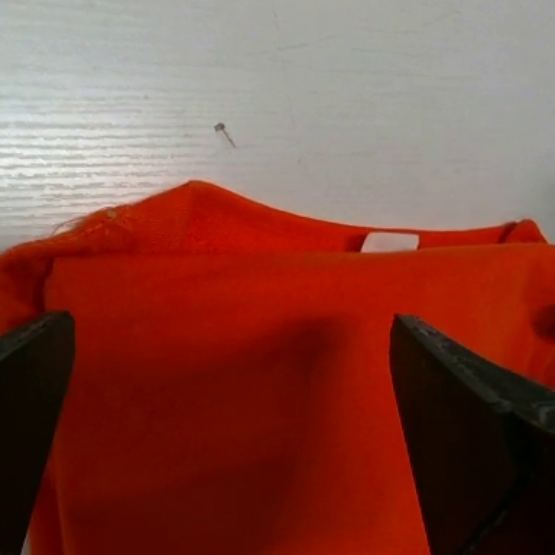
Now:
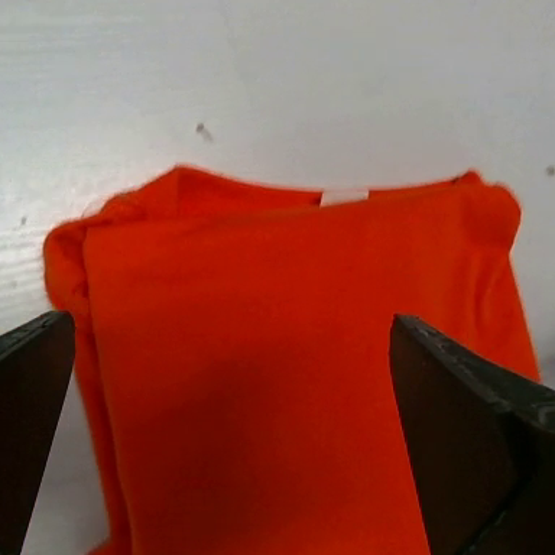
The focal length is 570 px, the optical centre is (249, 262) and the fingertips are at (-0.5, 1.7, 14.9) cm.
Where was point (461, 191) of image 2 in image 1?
[529, 254]
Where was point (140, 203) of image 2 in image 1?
[133, 226]
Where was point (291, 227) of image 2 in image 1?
[322, 273]
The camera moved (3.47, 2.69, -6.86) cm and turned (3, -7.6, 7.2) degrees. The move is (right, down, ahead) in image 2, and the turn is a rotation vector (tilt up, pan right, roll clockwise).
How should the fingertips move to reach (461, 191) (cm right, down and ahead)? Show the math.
Same point in image 1: (529, 254)
Lens distortion: small
Corrected for the turn = (529, 254) rotated by (-3, 7.6, -7.2) degrees = (628, 242)
Parallax in x = 628 - 461 = 167 px
Pixels from centre = 628 - 249 = 379 px
Depth = (focal length * move right - pixels from centre * move ahead) / parallax = (570 * 3.47 - 379 * (-6.86)) / 167 = (1977.9 - (-2599.94)) / 167 = 4577.84 / 167 = 27.4 cm
Right of the camera = (x - centre x) * depth / focal length = (461 - 249) * 27.4 / 570 = 10.2 cm
Down from the camera = (y - centre y) * depth / focal length = (191 - 262) * 27.4 / 570 = -3.4 cm
From the fingertips = (right, down, depth) - fingertips = (10.2, -3.4, 27.4) - (-0.5, 1.7, 14.9) = (10.7, -5.1, 12.5) cm
Between the fingers? no
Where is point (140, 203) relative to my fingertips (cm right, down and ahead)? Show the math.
Same point in image 1: (133, 226)
Lens distortion: small
Corrected for the turn = (133, 226) rotated by (-3, 7.6, -7.2) degrees = (208, 266)
Parallax in x = 208 - 140 = 68 px
Pixels from centre = 208 - 249 = -41 px
Depth = (focal length * move right - pixels from centre * move ahead) / parallax = (570 * 3.47 - (-41) * (-6.86)) / 68 = (1977.9 - 281.26) / 68 = 1696.64 / 68 = 25.0 cm
Right of the camera = (x - centre x) * depth / focal length = (140 - 249) * 25.0 / 570 = -4.8 cm
Down from the camera = (y - centre y) * depth / focal length = (203 - 262) * 25.0 / 570 = -2.6 cm
From the fingertips = (right, down, depth) - fingertips = (-4.8, -2.6, 25.0) - (-0.5, 1.7, 14.9) = (-4.3, -4.3, 10.1) cm
Between the fingers? no
